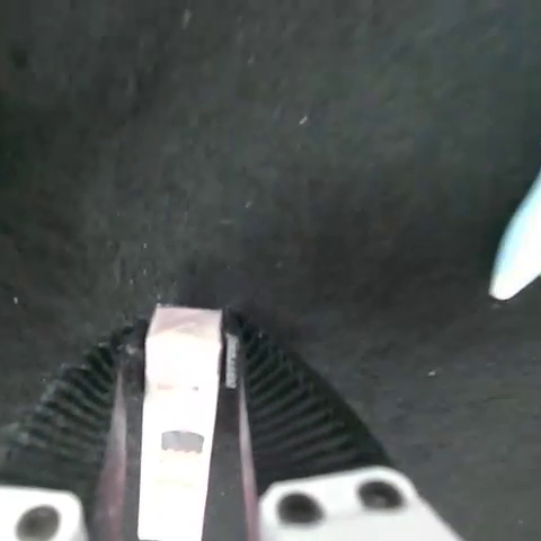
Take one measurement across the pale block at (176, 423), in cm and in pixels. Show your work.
True size ≈ 1.8 cm
Endpoints: (142, 422), (214, 426)
Size in pixels = √((214 - 142)² + (426 - 422)²) = 72 px
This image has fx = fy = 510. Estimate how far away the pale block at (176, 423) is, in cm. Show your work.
Depth = focal length × true size / size in pixels = 510 × 1.8 / 72 = 12.8 cm
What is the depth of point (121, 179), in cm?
12.3
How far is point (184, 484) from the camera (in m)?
0.136
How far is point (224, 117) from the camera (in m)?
0.115
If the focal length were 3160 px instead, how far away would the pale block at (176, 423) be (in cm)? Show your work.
Depth = focal length × true size / size in pixels = 3160 × 1.8 / 72 = 79.0 cm
